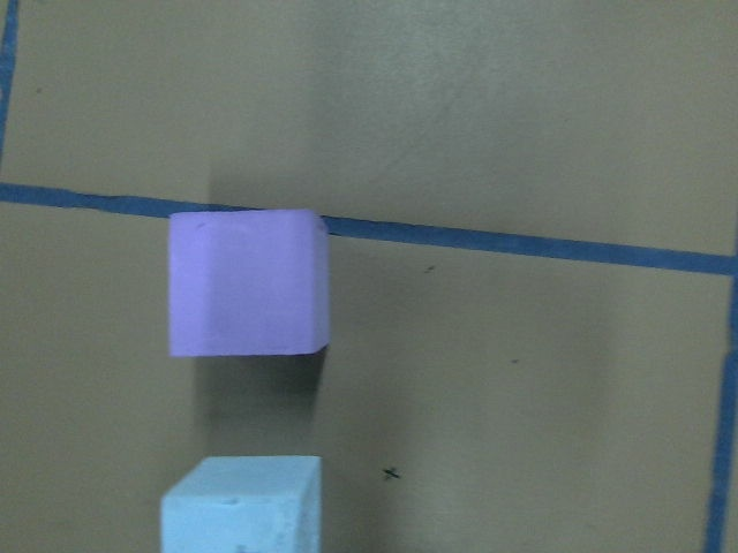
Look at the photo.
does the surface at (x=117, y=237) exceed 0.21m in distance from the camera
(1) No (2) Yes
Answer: (2) Yes
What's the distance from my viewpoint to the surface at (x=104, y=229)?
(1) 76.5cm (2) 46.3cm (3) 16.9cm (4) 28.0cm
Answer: (4) 28.0cm
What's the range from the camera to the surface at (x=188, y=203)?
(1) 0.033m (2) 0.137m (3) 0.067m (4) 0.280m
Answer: (4) 0.280m
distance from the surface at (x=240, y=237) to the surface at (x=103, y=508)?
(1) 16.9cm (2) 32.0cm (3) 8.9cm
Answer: (1) 16.9cm
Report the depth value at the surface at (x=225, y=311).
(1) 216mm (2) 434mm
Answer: (1) 216mm
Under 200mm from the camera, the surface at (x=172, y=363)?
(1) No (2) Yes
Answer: (1) No
